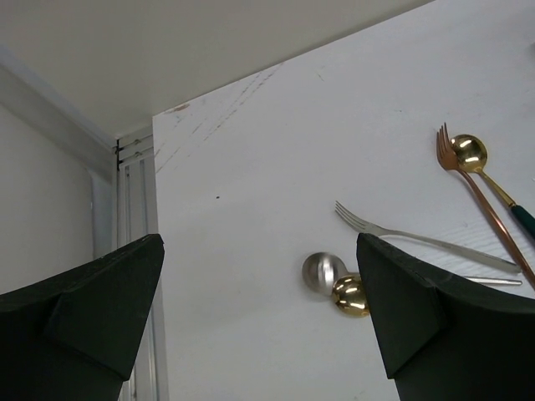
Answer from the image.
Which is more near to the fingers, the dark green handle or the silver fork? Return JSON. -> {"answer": "silver fork"}
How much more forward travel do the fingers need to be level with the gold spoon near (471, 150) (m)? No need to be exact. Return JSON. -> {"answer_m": 0.20}
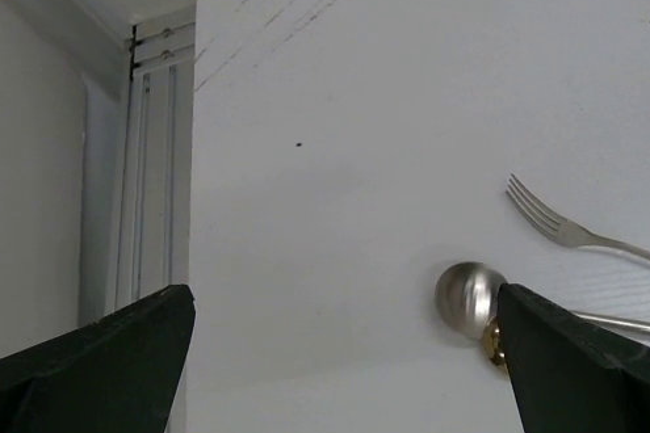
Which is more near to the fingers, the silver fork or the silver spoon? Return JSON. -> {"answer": "silver spoon"}
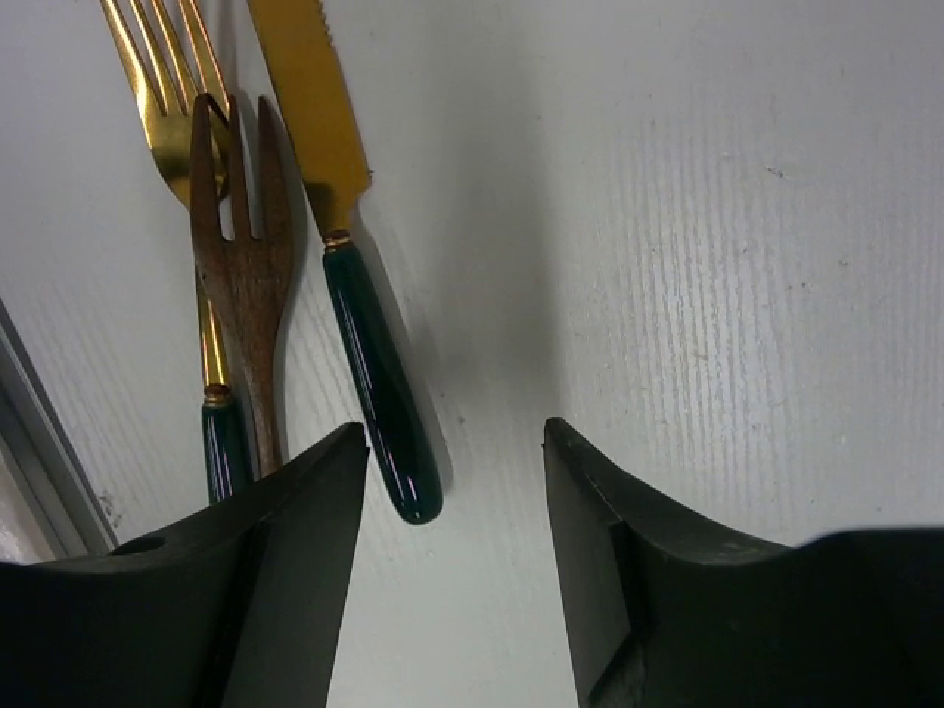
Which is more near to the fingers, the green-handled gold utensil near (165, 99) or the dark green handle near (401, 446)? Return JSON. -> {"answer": "dark green handle"}
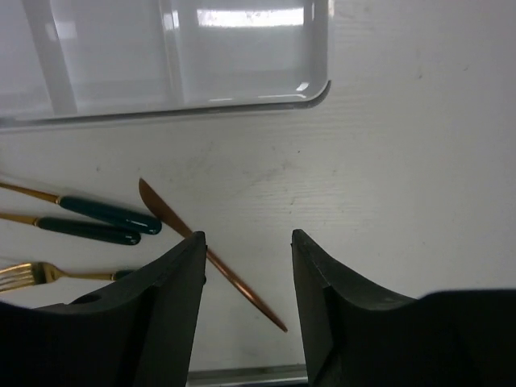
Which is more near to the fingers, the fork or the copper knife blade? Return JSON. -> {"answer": "copper knife blade"}
